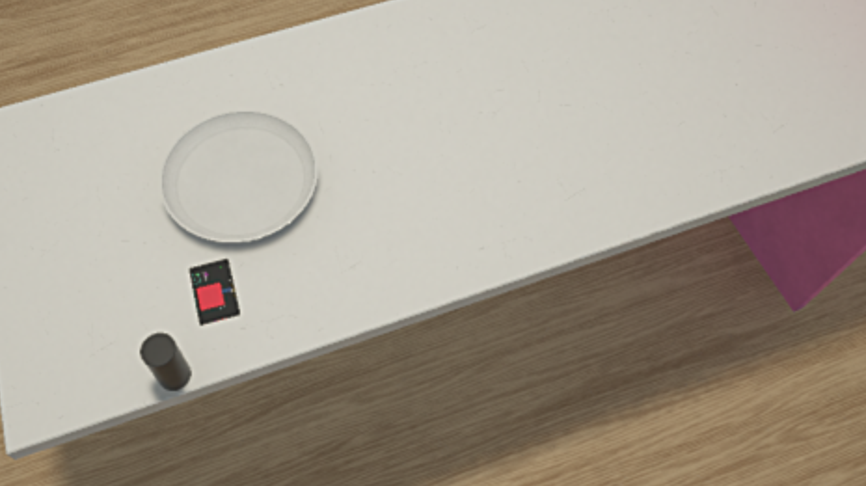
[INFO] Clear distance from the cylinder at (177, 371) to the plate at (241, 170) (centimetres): 15.8
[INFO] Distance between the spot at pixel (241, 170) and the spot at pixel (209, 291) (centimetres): 18.8
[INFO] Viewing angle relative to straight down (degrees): 29
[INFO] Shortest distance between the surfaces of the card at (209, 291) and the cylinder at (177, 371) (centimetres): 5.0
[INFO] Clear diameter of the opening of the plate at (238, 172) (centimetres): 21.2
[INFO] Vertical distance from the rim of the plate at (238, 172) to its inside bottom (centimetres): 1.9
